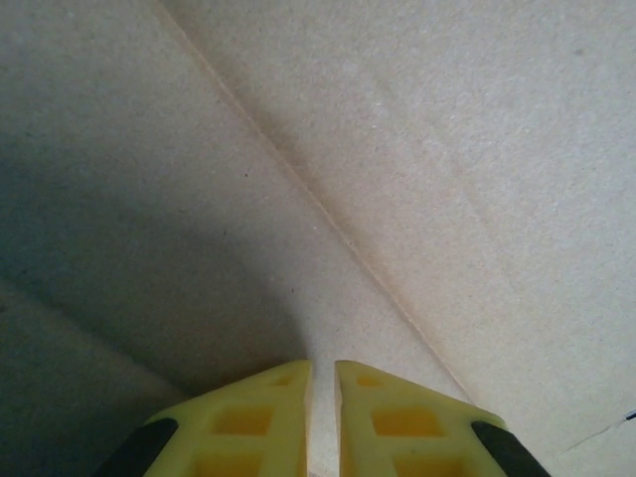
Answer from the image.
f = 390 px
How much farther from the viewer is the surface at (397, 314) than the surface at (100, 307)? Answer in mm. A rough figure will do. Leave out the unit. 36
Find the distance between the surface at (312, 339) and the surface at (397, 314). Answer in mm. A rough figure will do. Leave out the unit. 26
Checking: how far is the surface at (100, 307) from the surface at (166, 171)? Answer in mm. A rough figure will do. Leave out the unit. 28
